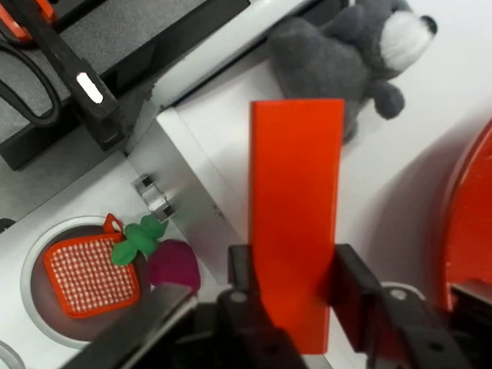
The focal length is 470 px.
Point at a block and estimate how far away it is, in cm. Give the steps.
Position in the image: (296, 190)
Endpoints: (249, 222), (334, 227)
Apparent span = √((334 − 249)² + (227 − 222)²) = 85 px
Physical span ≈ 2.9 cm
Distance = focal length × physical span / apparent span = 470 × 2.9 / 85 = 16.0 cm
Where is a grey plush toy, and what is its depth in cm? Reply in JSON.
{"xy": [321, 69], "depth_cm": 16.5}
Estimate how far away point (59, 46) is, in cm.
25.3
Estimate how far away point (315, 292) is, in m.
0.16
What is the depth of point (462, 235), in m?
0.21
